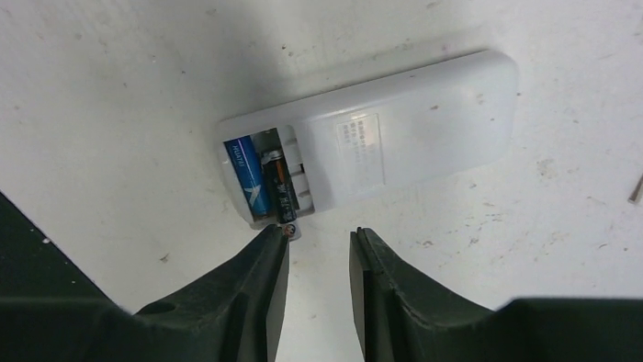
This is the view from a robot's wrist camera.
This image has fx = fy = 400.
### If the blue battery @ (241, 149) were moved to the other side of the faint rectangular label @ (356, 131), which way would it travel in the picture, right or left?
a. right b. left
a. right

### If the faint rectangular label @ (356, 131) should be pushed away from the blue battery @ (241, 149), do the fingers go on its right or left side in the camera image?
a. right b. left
b. left

